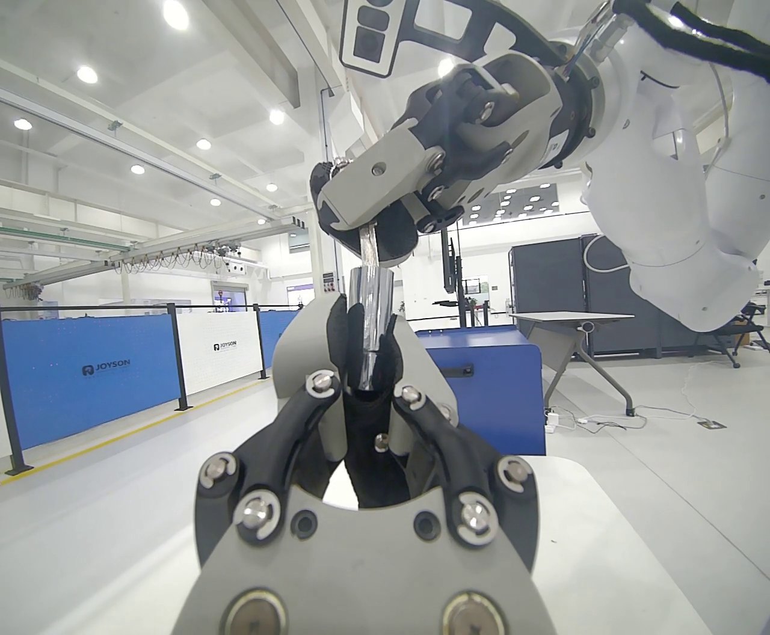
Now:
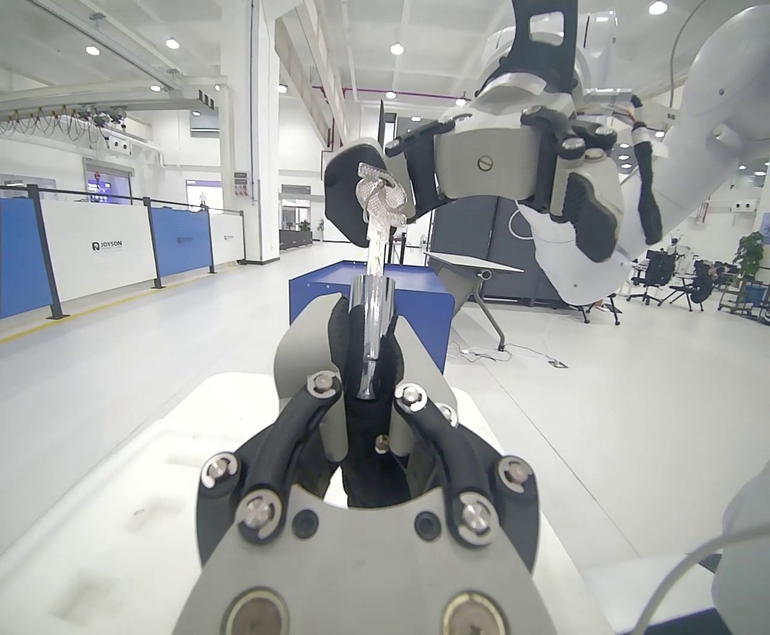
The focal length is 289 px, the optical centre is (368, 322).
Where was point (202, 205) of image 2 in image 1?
[298, 305]
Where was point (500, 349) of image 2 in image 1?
[629, 413]
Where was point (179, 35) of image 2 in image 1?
[276, 180]
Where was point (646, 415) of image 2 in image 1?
out of view
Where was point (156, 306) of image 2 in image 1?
[261, 394]
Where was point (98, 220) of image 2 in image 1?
[219, 326]
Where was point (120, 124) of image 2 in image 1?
[237, 252]
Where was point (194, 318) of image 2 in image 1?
hidden
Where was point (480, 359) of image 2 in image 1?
[605, 429]
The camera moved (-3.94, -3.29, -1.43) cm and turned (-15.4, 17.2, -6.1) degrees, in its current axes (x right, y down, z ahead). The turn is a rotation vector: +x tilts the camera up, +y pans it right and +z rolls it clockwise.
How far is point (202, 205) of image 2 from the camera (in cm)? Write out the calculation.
Same point in image 1: (298, 305)
Lens distortion: small
Corrected for the turn = (298, 305) rotated by (15.4, -17.2, 6.1) degrees = (195, 201)
Parallax in x = 195 − 202 = -7 px, too small to triangulate
Estimated depth ≈ 481.3 cm
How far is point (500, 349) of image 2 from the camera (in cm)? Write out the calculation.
Same point in image 1: (629, 413)
Lens distortion: too large to triangulate
Estimated depth ≈ 261.5 cm
